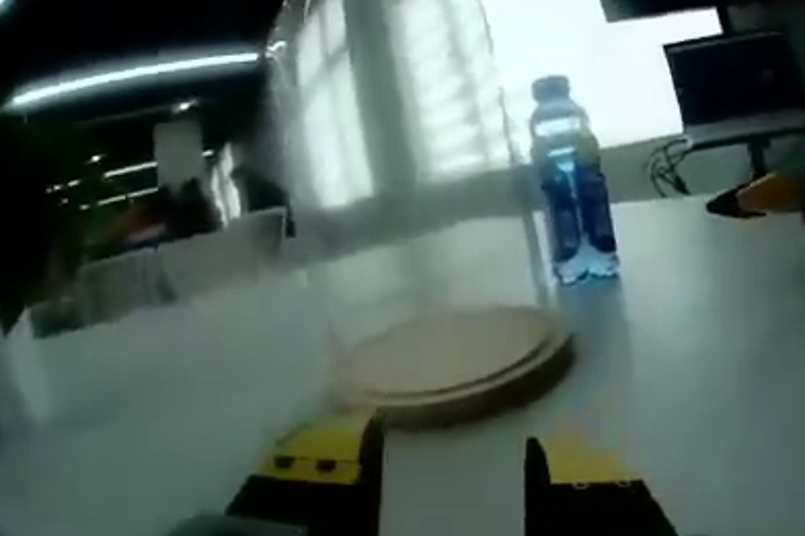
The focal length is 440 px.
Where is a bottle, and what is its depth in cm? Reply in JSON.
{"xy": [565, 150], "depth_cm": 42.2}
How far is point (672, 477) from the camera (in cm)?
14.5
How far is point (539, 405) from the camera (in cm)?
23.7
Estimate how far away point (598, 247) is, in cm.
43.7
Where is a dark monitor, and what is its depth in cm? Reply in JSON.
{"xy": [730, 79], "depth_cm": 94.6}
